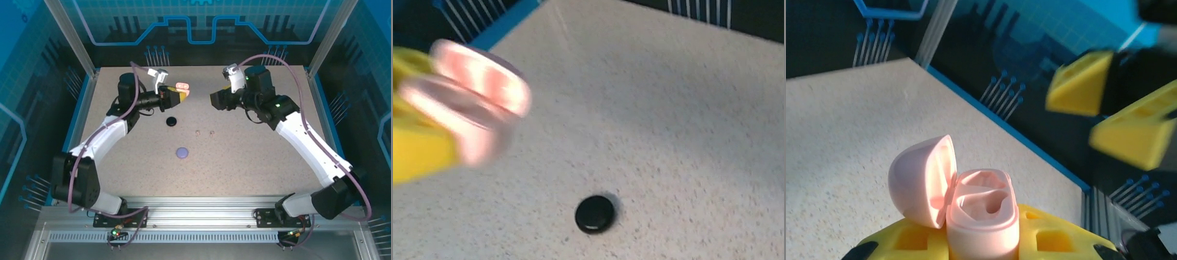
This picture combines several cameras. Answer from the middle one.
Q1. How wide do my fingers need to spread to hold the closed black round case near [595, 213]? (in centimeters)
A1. 4.9

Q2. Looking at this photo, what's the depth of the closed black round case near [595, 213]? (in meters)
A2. 0.446

